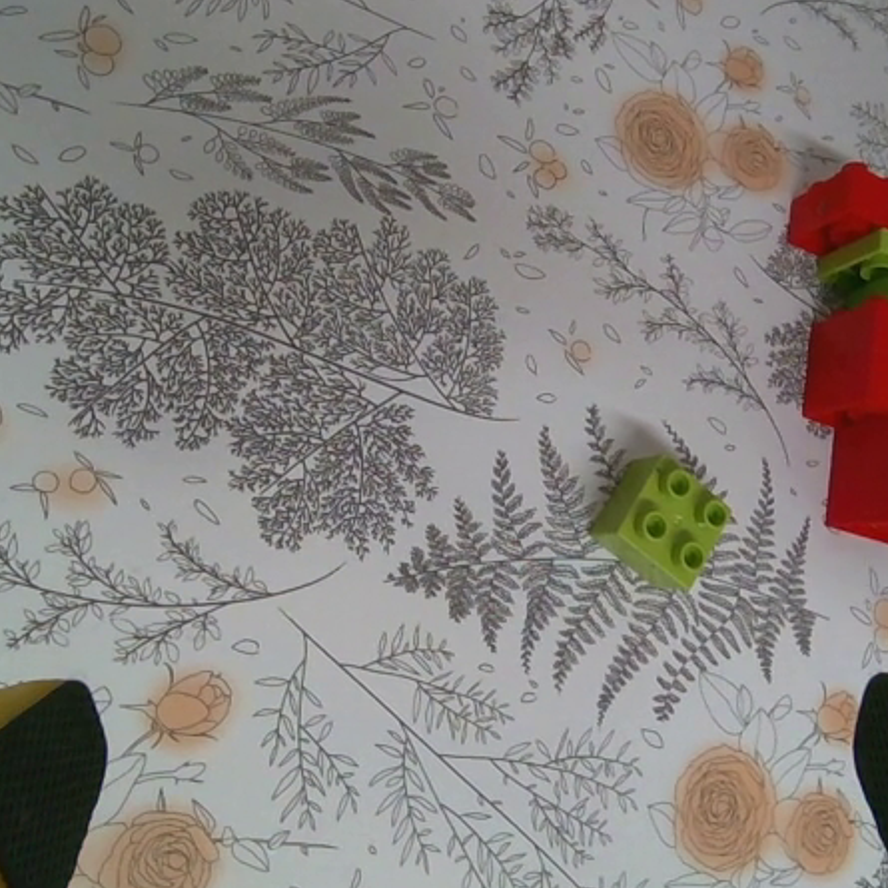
How far is the lime-green square brick @ 661,521 from the end of the gripper fingers, in cm?
around 15.8 cm
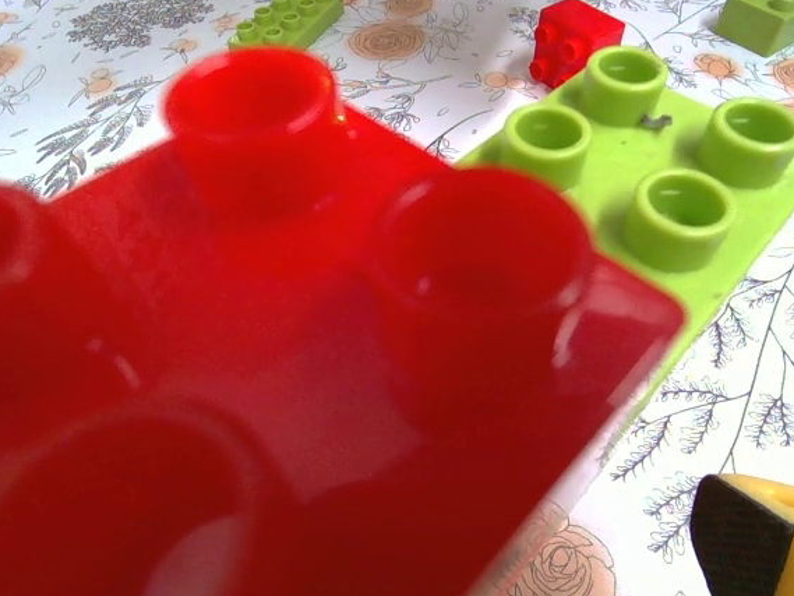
How far is the red block @ 575,30 from the end of the gripper fingers, in cm?
around 20.8 cm
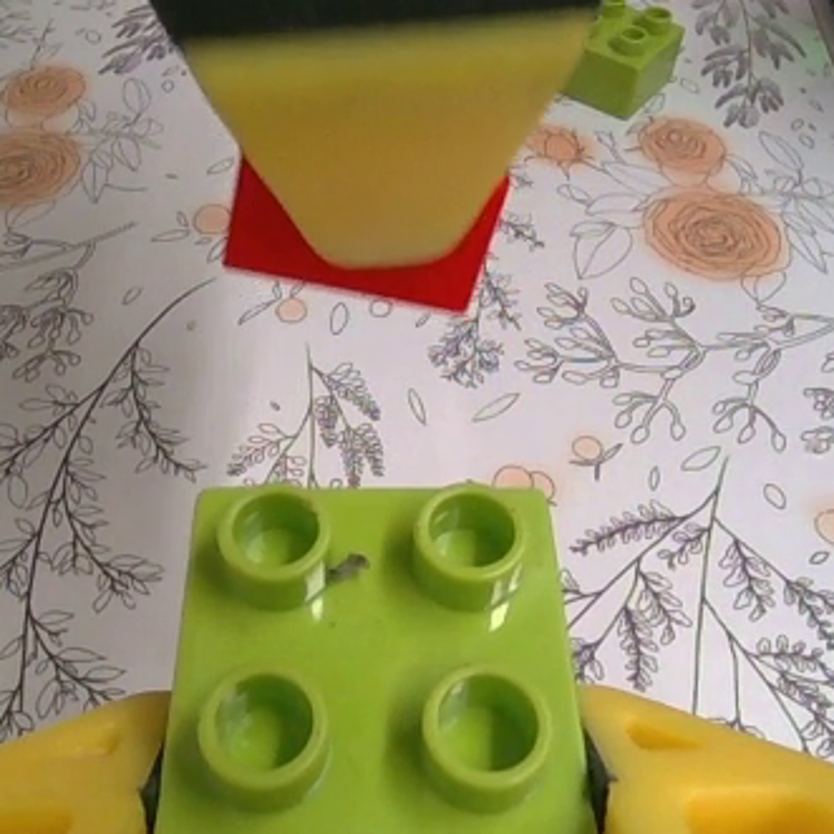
How far is the light-green lego brick @ 374,812 from the end of the gripper fingers, in cm?
around 2.6 cm
